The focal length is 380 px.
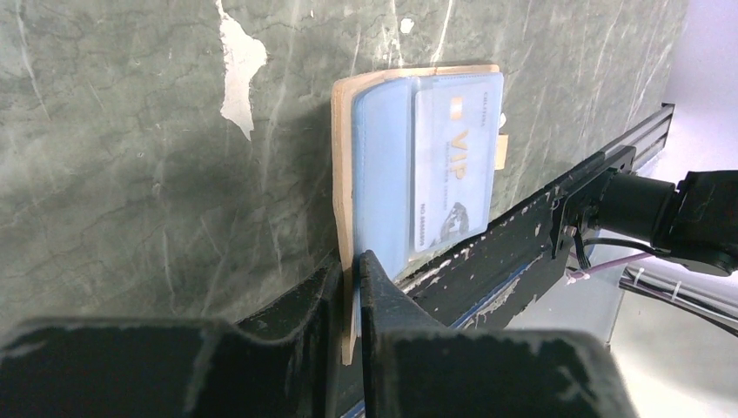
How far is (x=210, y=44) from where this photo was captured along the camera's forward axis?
0.117m

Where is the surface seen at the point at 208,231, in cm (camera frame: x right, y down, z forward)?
(-5.7, 0.7, 13.4)

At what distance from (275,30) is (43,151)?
0.078 metres

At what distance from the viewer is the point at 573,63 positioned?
11.53 inches

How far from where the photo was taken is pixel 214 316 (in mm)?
146

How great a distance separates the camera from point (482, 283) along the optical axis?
29.2cm

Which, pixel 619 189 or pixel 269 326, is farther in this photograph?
pixel 619 189

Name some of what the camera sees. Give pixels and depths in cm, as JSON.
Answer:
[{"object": "card holder", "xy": [383, 174], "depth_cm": 15.7}]

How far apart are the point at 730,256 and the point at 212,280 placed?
390 millimetres

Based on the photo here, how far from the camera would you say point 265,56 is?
130 mm

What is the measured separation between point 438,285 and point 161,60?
0.655ft

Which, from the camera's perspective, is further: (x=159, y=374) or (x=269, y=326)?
(x=269, y=326)

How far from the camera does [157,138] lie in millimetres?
115

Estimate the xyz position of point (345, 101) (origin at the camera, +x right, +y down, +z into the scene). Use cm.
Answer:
(-0.8, -3.9, 13.3)

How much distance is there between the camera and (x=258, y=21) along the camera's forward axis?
4.91 inches

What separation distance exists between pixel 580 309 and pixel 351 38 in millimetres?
529

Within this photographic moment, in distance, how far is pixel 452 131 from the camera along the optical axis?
0.629 ft

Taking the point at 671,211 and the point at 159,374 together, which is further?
the point at 671,211
